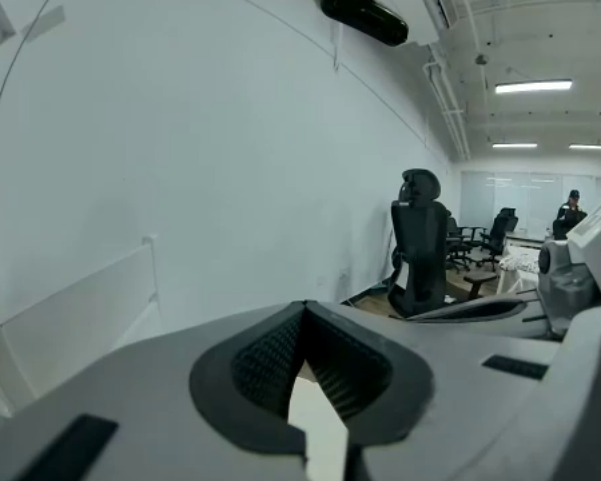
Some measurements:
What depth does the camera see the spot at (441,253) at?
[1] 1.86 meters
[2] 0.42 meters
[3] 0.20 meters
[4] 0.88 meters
4
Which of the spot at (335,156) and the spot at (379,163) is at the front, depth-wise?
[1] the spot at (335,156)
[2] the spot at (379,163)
1
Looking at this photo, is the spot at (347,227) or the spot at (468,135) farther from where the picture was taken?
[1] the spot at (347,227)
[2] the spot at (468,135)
2
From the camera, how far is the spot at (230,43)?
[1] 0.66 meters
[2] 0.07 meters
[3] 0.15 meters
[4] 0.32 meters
1
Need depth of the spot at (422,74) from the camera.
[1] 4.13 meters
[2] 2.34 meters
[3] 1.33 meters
2
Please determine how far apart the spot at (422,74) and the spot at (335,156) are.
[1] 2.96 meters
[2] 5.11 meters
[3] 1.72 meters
1
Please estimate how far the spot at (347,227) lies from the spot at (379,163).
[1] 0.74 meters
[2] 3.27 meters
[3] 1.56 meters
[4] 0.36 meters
1
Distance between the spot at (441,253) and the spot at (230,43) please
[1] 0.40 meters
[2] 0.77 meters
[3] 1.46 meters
3
